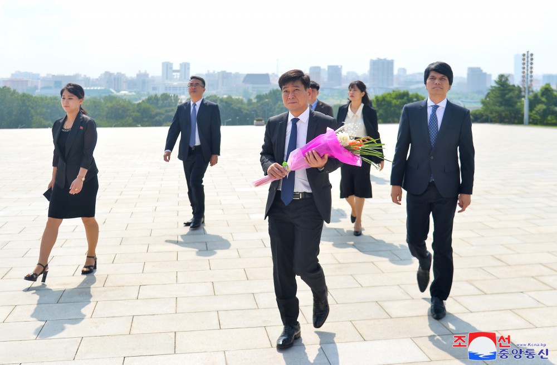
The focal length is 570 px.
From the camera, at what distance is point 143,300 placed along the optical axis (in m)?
4.56

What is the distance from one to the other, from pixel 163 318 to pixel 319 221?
140 centimetres

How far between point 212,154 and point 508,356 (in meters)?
4.49

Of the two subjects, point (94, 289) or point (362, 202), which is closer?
point (94, 289)

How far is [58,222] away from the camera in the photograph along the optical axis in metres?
5.09

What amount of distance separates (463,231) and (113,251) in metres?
4.05

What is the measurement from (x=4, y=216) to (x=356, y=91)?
4972 millimetres

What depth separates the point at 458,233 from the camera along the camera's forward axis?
686 centimetres

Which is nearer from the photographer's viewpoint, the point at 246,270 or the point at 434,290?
the point at 434,290

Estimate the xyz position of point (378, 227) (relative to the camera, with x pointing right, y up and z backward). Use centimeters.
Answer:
(125, -57, -718)

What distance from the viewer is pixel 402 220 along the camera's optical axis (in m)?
7.62

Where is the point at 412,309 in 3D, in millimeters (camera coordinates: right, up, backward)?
(1015, -960, -4352)

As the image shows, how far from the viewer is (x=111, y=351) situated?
360cm

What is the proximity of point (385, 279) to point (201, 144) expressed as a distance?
10.0 feet

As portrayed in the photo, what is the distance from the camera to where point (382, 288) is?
485cm

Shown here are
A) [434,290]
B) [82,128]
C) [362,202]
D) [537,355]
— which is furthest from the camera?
[362,202]

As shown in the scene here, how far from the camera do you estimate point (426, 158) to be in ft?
13.8

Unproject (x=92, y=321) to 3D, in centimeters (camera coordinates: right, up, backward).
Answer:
(-133, -99, -410)

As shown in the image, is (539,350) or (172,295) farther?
(172,295)

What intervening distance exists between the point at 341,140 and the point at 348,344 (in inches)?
52.1

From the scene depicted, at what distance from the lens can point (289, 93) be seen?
362cm

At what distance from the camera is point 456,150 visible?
421cm

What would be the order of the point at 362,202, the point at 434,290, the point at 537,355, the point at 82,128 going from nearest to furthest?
the point at 537,355, the point at 434,290, the point at 82,128, the point at 362,202
